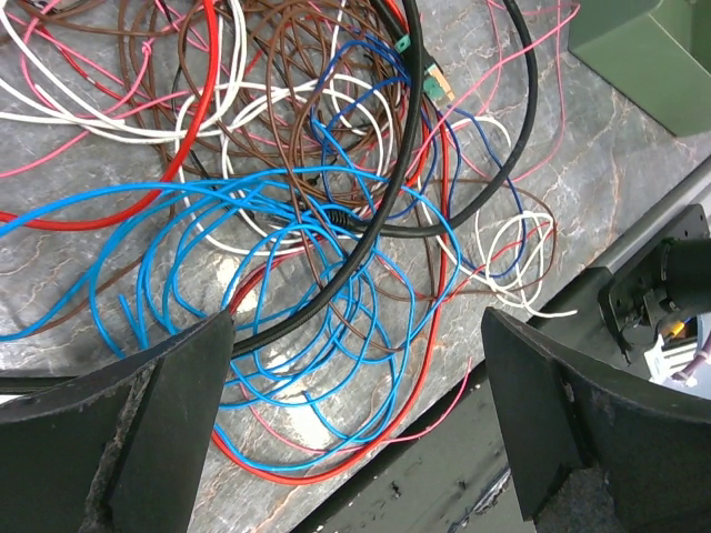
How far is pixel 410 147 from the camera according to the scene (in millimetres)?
216

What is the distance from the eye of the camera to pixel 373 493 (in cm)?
23.0

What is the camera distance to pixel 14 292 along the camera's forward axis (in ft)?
0.513

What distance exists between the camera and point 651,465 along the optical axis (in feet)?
0.204

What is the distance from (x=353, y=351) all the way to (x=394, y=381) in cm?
3.0

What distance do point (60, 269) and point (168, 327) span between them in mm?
45

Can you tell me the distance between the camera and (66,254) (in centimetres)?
16.5

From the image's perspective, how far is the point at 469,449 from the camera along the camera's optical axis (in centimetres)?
26.6

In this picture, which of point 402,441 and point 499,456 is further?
point 499,456

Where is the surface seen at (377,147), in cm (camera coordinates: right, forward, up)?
(0.9, 24.1, 6.7)

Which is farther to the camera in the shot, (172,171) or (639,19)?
(639,19)

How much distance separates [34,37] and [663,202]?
19.10 inches

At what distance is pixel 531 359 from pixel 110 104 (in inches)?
7.19

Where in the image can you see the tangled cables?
[291,167]

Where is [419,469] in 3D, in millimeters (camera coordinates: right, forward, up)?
(33, 246, -115)

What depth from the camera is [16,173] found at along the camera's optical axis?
0.158 metres

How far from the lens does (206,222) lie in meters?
0.192
